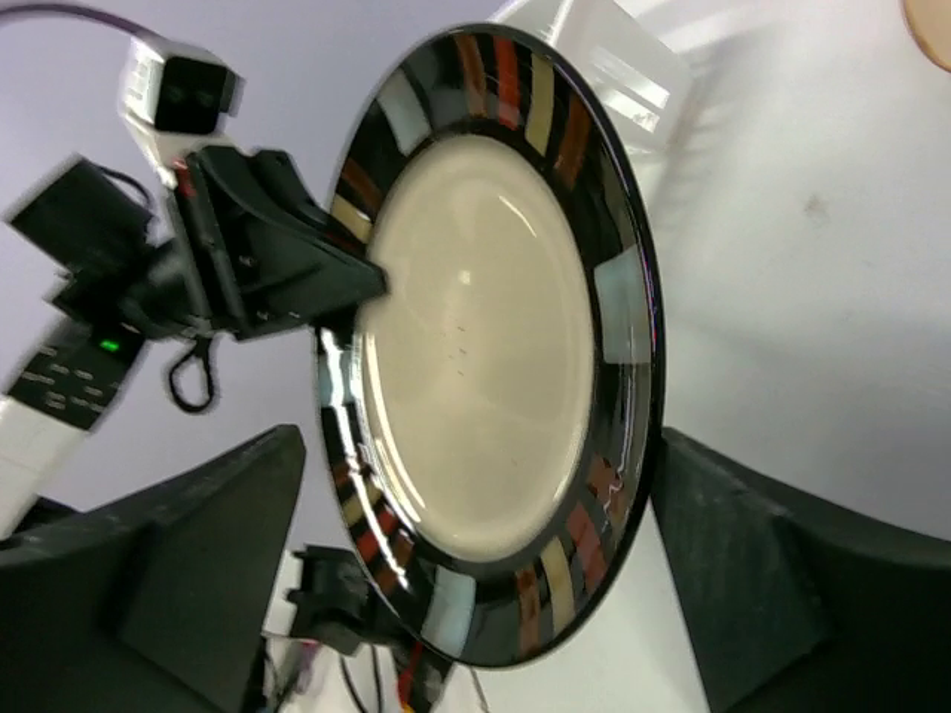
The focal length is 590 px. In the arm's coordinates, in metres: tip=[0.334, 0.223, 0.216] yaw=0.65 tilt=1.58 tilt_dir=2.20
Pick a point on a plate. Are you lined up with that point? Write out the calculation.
Plate: at (494, 392)
Spot straight below the gripper: (589, 473)
Offset right in the image ≈ -0.036 m
Offset up in the image ≈ 0.050 m
Image right, in the arm's axes = (cos(yaw), sin(yaw)) = (cos(0.65), sin(0.65)) = (0.796, 0.605)
Image up, in the arm's axes = (-sin(yaw), cos(yaw)) = (-0.605, 0.796)
Move = offset right · image right + offset up · image up = -0.036 · (0.796, 0.605) + 0.050 · (-0.605, 0.796) = (-0.059, 0.018) m
Target = tip + move = (0.334, 0.223) + (-0.059, 0.018) = (0.275, 0.241) m
Distance to move = √((-0.059)² + 0.018²) = 0.062 m
Lined up (within 0.02 m)? 0.062 ≥ 0.02, so no
